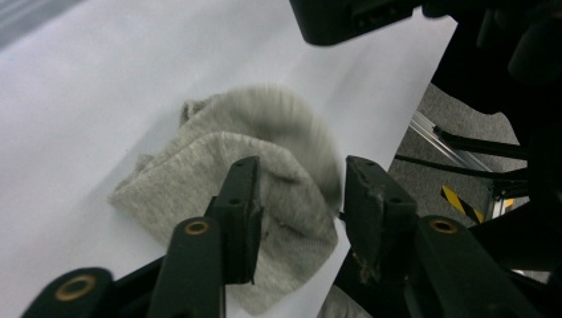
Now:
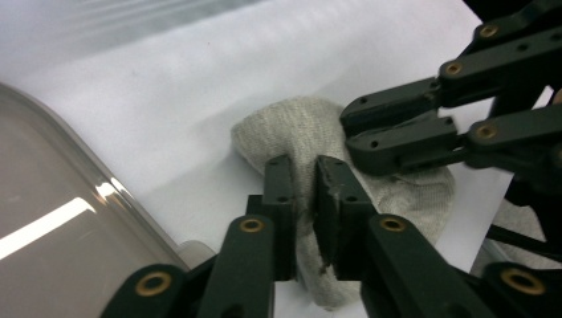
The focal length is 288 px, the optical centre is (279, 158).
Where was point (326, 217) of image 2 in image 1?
on the gripper
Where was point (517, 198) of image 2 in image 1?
[488, 106]
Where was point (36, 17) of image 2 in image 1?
out of view
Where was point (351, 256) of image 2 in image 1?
on the gripper
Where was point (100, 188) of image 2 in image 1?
out of view
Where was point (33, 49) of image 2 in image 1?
out of view
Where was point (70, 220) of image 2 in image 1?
out of view
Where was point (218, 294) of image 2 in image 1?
on the gripper
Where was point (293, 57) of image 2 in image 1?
[99, 87]
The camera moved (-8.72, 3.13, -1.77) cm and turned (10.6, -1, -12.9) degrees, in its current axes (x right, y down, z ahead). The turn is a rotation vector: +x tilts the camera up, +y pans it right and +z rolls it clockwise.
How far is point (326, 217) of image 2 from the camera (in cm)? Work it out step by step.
Match in image 1: it moves with the camera, so can't triangulate
Depth by eye ≈ 7.9 cm
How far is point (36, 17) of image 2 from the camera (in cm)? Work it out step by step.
Match in image 1: out of view, so can't triangulate
Depth by eye ≈ 11.5 cm
